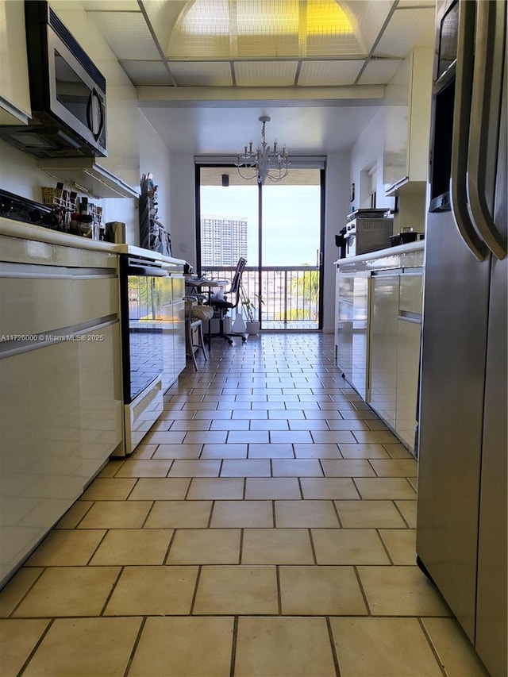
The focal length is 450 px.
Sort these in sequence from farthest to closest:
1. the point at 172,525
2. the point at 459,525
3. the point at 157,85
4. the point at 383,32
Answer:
the point at 157,85 → the point at 383,32 → the point at 172,525 → the point at 459,525

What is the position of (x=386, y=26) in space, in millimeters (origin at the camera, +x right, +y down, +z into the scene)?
(827, -1941, 2787)

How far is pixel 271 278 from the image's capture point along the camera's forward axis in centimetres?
716

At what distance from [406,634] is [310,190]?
6.45 meters

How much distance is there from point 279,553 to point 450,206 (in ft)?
3.48

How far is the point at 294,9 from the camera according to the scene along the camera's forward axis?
2.79m

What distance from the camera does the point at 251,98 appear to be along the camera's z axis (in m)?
3.64

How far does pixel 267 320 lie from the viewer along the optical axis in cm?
732

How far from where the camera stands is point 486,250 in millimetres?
871

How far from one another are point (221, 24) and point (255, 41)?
246 mm

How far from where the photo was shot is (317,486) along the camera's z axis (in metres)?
1.78

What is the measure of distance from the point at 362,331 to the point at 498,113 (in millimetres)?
2181

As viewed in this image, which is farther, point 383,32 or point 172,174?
point 172,174

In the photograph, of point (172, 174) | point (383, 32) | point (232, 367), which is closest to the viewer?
point (383, 32)

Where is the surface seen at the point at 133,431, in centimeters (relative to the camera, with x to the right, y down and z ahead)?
(-57, 44, 212)

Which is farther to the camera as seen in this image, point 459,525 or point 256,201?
point 256,201

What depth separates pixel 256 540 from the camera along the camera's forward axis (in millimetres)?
1405

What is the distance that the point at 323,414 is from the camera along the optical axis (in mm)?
2717

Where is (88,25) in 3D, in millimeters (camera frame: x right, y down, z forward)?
(-958, -1816, 2594)

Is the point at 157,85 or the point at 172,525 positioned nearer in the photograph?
the point at 172,525

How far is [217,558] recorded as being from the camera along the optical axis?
1.31 metres

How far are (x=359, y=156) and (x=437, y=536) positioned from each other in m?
5.38

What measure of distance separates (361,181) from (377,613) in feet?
17.5
